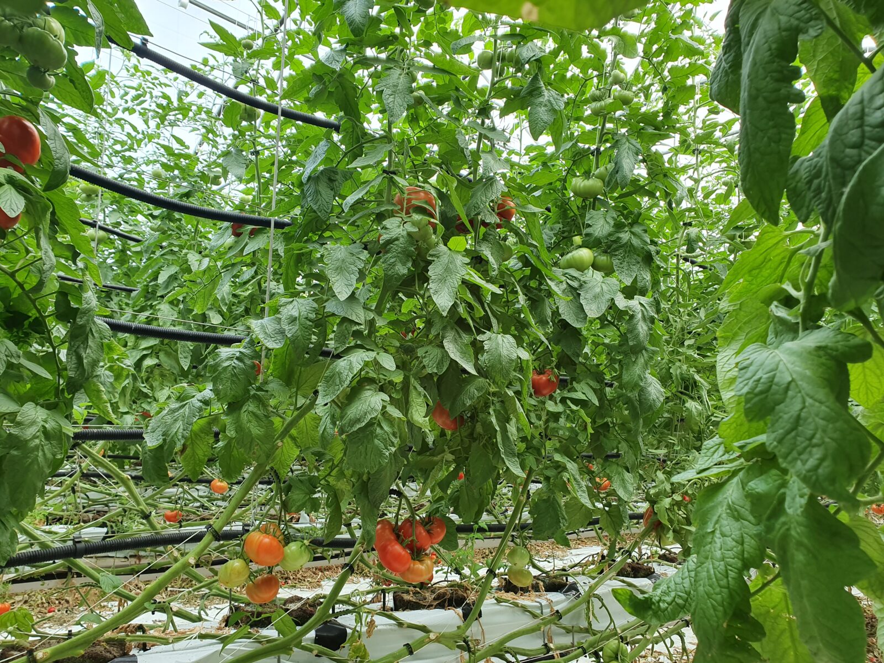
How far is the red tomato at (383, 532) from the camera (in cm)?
124.0
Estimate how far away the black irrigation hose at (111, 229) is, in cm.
165.9
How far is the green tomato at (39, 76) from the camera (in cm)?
69.9
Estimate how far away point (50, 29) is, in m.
0.681
